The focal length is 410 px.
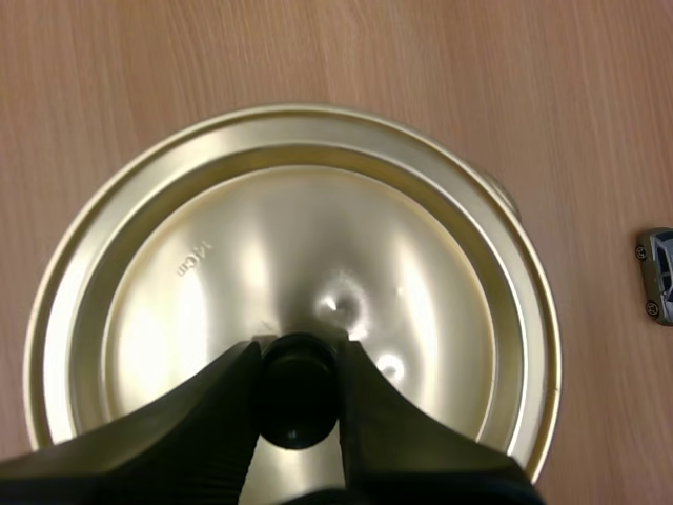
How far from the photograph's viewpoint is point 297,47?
25.7 cm

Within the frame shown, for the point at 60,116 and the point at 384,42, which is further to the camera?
the point at 384,42

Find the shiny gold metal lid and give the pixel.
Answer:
(211,242)

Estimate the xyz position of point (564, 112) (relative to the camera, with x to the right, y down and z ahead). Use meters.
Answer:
(0.157, -0.100, 0.290)

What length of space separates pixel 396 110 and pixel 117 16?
176 millimetres

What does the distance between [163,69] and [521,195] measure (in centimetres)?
24.1

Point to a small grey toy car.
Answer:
[661,276]

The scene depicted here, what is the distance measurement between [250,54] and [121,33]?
7.5 centimetres

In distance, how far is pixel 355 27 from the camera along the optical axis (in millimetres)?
265

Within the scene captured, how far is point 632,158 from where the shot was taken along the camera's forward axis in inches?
11.70

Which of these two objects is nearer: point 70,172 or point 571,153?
point 70,172

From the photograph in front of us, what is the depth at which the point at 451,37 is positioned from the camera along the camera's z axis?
278mm

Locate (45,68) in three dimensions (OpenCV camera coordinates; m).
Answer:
(-0.168, -0.103, 0.228)

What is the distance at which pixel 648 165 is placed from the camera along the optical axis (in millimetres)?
299

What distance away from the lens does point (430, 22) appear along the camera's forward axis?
0.276 metres

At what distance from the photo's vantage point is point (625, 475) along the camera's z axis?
275 millimetres

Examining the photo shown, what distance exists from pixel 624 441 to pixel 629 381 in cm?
4.0

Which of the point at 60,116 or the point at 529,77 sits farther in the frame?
the point at 529,77

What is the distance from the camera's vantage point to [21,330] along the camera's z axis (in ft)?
0.707
